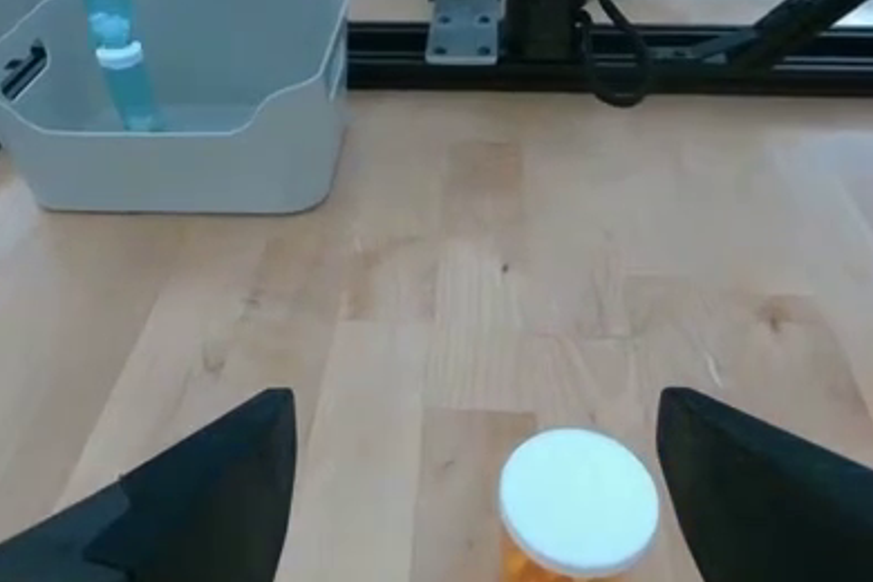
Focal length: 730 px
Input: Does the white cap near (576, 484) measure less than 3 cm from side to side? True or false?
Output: false
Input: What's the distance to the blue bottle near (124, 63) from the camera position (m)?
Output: About 0.407 m.
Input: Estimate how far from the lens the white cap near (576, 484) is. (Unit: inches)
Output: Around 8.2 in.
